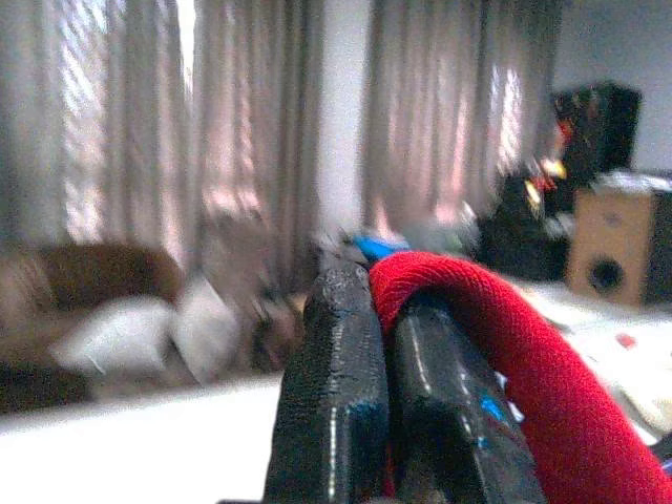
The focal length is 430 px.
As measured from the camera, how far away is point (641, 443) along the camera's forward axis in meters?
0.074

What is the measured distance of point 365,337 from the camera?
66 mm

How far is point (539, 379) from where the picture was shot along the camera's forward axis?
76mm

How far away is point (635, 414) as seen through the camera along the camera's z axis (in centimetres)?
55.9

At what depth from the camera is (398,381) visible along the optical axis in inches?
2.53

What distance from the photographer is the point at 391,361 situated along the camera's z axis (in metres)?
0.070

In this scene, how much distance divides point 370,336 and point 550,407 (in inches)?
1.46

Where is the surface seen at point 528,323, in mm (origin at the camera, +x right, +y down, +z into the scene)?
(34, 13, 76)

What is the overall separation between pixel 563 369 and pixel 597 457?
0.016 m

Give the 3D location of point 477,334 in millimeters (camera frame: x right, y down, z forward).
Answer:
(26, 16, 80)

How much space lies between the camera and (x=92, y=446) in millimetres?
453

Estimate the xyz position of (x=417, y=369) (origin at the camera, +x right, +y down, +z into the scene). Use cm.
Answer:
(1.2, 1.7, 6.3)

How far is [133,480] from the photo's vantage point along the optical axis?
408mm

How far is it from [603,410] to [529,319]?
0.065 ft

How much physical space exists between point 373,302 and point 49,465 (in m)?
0.496

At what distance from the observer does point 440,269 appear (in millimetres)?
75

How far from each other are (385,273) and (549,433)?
4.1 centimetres
